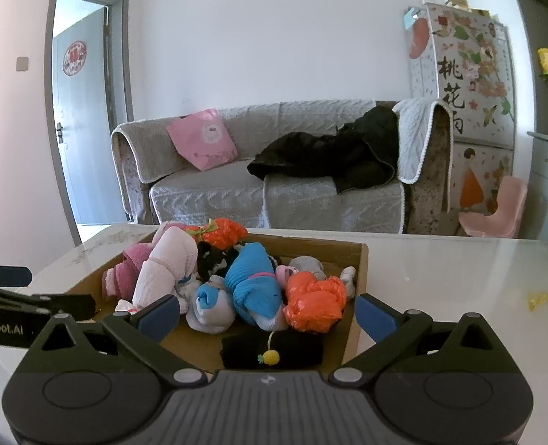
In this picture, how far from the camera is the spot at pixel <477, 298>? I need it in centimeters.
Depth: 26.2 centimeters.

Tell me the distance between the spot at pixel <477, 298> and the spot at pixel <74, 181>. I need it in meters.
It's about 2.751 meters.

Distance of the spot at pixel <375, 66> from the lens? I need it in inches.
About 55.8 inches.

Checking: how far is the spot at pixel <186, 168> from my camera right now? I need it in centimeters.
150.8 centimeters, roughly.

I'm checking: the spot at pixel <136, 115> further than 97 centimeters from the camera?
Yes.

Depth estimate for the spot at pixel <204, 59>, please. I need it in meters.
I'd estimate 1.589 meters.

